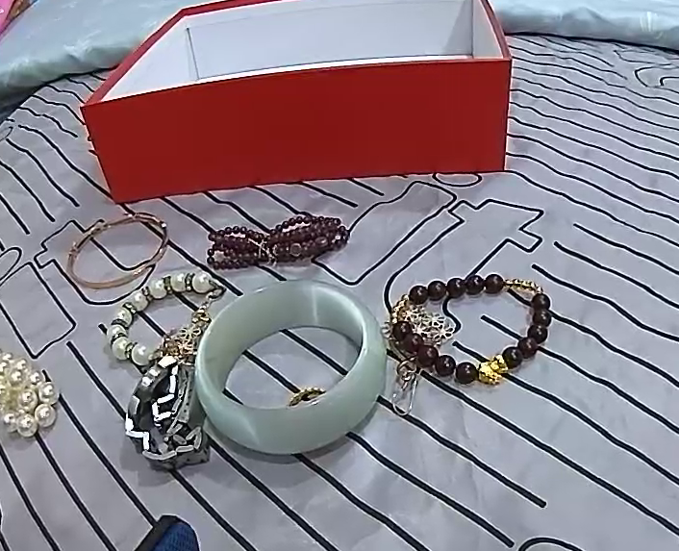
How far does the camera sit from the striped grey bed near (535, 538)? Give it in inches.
6.5 inches

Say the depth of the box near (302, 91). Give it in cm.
29.1 centimetres

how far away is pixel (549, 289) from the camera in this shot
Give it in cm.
24.4 centimetres

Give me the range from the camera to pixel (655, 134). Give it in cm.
32.6 centimetres

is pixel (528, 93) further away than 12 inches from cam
Yes

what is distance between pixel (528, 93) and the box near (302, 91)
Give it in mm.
175 millimetres

